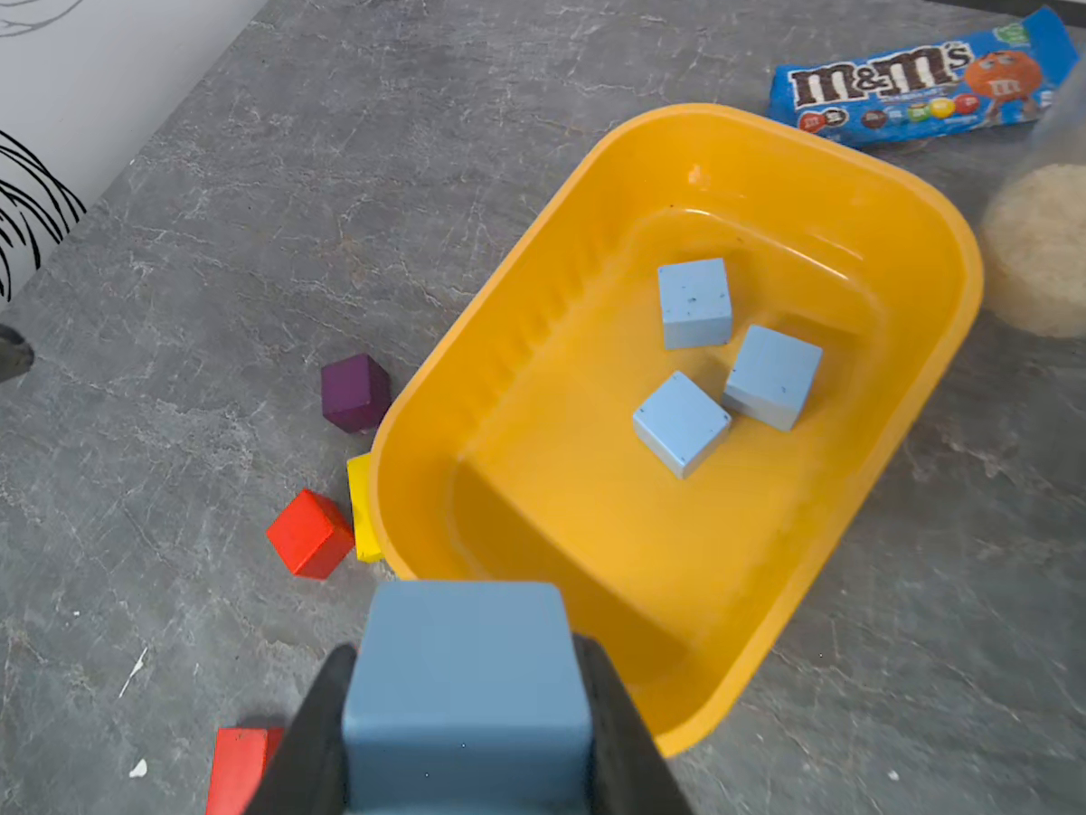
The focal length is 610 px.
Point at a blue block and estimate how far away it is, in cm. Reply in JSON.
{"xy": [681, 421], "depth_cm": 26.2}
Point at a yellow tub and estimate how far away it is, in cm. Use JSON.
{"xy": [518, 484], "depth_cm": 30.5}
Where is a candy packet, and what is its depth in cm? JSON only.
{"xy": [977, 81], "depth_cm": 30.1}
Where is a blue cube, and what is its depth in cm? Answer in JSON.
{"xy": [771, 375], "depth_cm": 25.8}
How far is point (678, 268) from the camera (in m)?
0.29
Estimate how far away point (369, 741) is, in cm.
7.1
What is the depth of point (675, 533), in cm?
27.2
